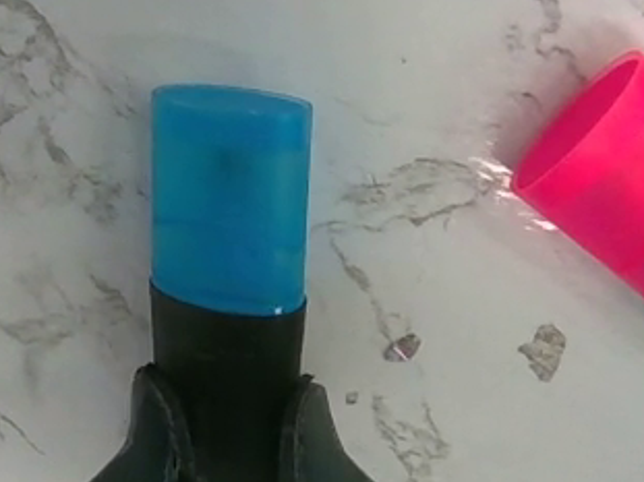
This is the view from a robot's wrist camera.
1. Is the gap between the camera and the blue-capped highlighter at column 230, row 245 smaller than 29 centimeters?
Yes.
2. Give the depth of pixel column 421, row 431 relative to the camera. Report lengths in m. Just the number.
0.154
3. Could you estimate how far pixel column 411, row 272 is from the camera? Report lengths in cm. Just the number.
14.3
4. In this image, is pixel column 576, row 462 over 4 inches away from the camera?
Yes.
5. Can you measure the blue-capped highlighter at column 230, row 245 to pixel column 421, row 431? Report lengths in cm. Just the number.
5.7
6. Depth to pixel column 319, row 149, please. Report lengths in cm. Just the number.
13.6
